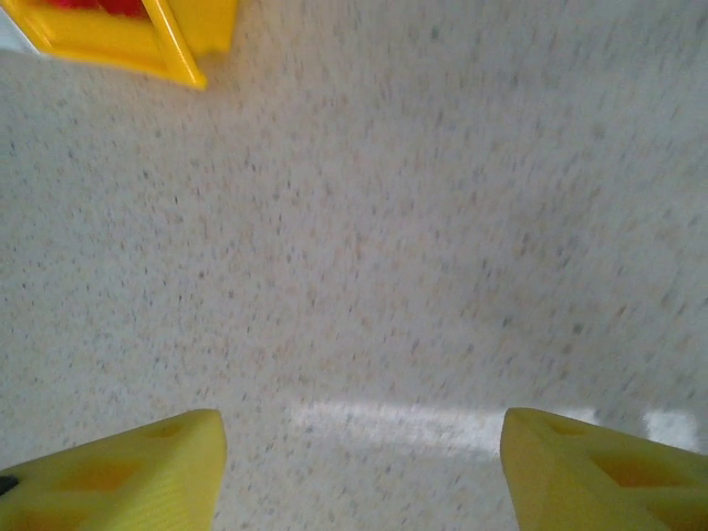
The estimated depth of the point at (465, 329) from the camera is 20.3 centimeters.
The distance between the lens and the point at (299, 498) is 25.0 centimeters.
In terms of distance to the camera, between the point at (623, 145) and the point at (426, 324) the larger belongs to the point at (426, 324).
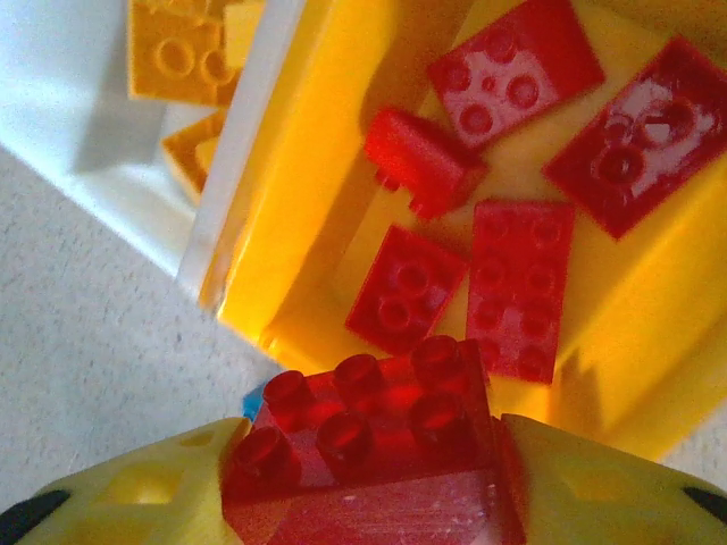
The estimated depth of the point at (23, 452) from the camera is 38.2 centimeters.
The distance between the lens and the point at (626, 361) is 12.3 centimeters.
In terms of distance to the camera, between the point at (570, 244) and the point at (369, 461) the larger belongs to the point at (570, 244).
